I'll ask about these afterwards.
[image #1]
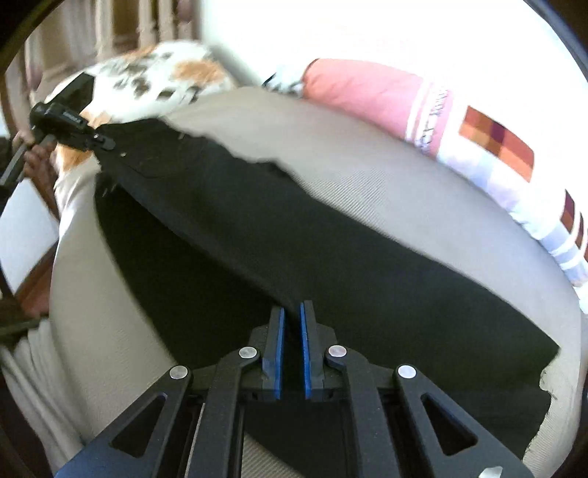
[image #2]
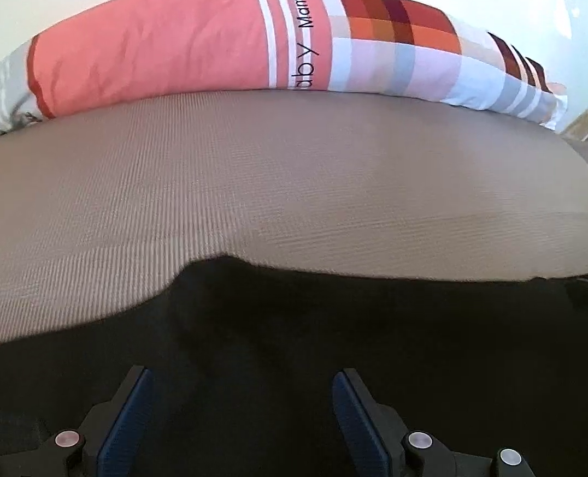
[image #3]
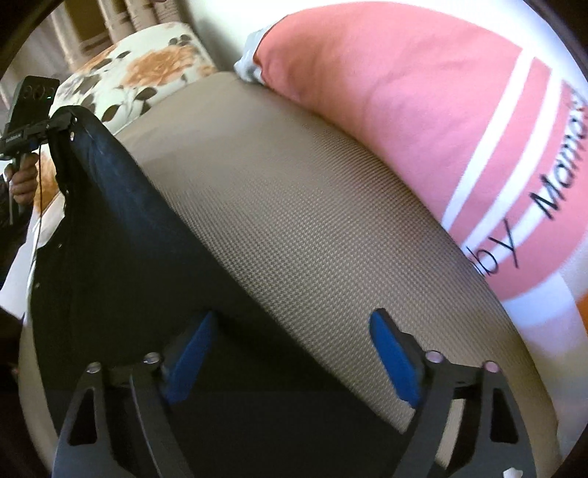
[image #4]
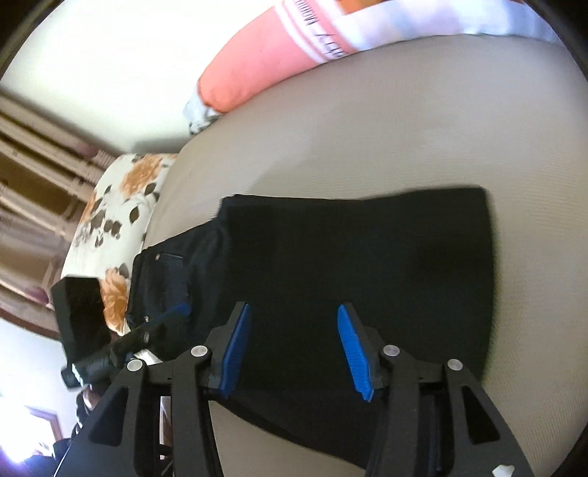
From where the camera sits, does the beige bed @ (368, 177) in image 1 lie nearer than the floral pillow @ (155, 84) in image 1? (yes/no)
Yes
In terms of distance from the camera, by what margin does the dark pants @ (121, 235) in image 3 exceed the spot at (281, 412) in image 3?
34 millimeters farther.
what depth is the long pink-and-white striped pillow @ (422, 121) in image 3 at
Somewhere near 103 millimeters.
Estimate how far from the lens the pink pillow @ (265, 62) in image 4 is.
Estimated at 315 millimeters.
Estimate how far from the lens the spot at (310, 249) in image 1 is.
It's 188 millimeters away.
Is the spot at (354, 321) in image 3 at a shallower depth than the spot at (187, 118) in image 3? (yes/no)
Yes
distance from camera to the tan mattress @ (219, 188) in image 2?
248 millimeters or so.
